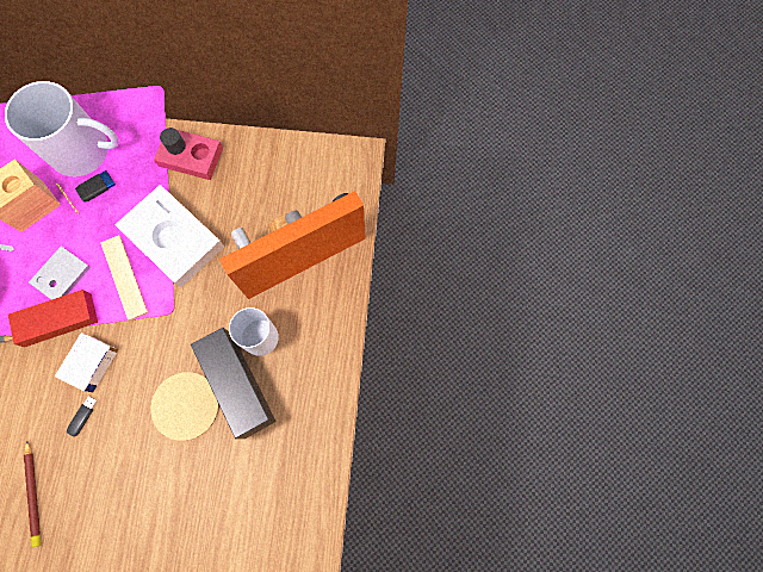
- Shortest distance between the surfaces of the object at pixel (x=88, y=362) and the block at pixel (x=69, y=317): 1.4 cm
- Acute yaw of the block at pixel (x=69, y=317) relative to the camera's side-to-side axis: 20 degrees
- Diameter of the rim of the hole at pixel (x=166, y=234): 4.1 cm
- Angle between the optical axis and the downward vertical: 15 degrees
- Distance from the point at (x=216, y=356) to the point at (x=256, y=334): 7.3 cm
